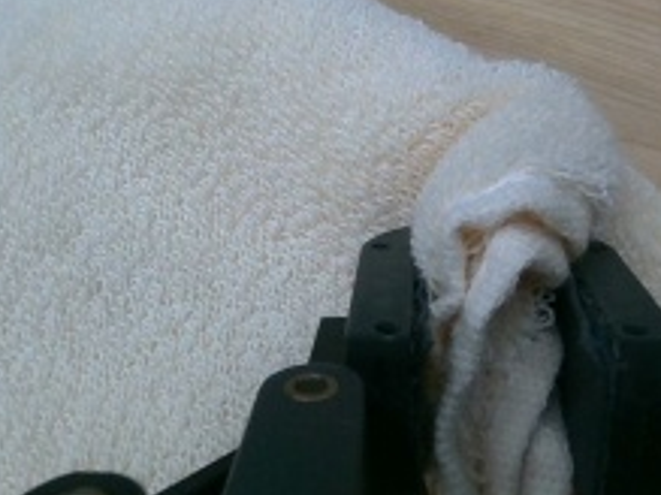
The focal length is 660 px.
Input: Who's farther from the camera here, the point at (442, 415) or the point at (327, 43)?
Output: the point at (327, 43)
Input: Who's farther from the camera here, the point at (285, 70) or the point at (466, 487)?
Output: the point at (285, 70)
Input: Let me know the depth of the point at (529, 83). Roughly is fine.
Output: 0.10 m
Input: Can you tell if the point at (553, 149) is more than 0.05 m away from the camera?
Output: yes
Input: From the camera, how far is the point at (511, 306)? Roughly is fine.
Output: 0.09 m
